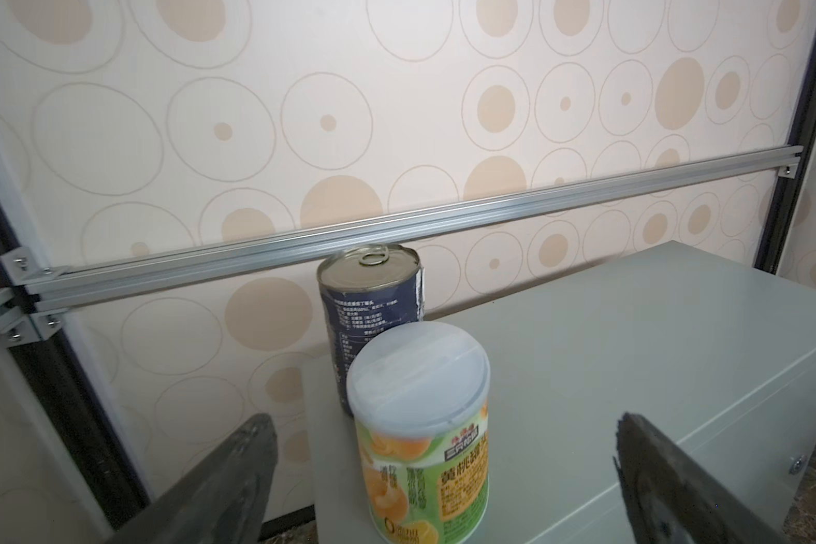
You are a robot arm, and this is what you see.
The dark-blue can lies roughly 15cm from the fingertips.
